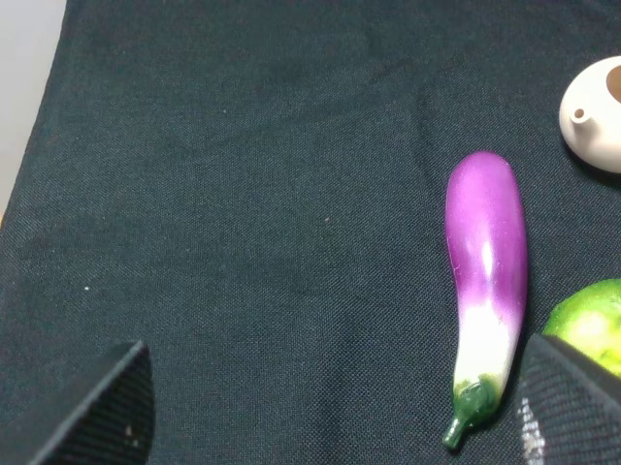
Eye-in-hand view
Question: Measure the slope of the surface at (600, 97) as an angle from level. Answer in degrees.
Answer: ~17°

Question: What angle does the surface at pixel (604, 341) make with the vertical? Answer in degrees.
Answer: ~68°

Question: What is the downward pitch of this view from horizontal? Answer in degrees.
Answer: ~59°

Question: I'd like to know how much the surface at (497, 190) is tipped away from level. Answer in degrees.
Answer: ~12°

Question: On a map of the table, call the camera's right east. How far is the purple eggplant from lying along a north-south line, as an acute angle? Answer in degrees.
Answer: ~9°

